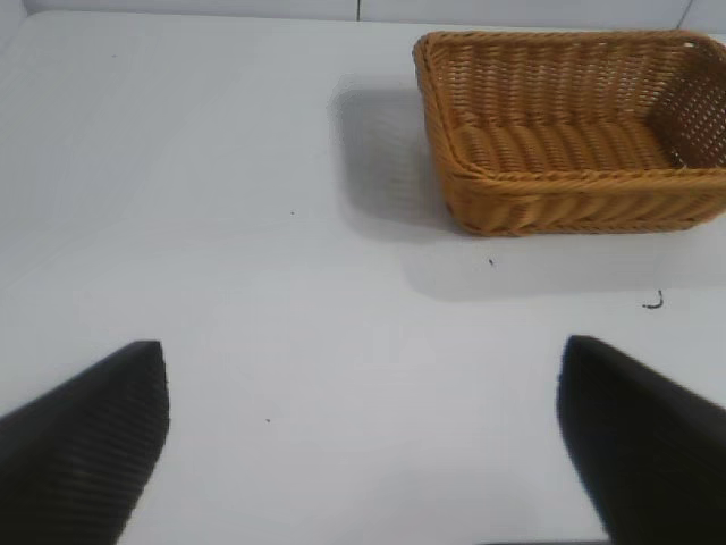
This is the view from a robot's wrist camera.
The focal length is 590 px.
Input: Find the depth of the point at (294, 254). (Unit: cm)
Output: That's 46.6 cm.
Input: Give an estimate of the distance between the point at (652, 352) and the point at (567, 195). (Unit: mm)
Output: Somewhere around 129 mm.
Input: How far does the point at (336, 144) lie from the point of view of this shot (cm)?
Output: About 55.6 cm.
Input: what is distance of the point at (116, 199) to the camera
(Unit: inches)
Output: Around 19.5 in.
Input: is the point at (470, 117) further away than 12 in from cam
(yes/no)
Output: Yes
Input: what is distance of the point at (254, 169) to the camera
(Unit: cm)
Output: Somewhere near 52.4 cm.
